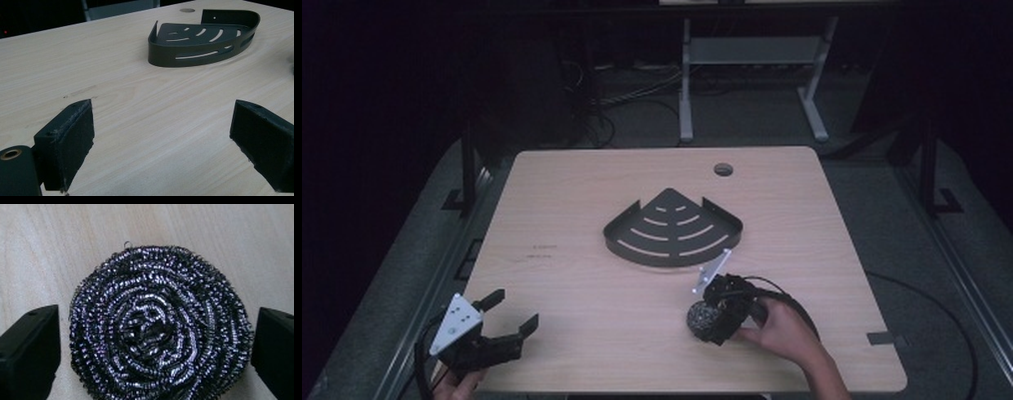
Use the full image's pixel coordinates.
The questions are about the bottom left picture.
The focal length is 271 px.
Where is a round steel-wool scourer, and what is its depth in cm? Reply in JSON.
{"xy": [159, 338], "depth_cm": 8.0}
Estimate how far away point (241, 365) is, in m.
0.082
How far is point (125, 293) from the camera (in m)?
0.084
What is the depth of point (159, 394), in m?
0.080
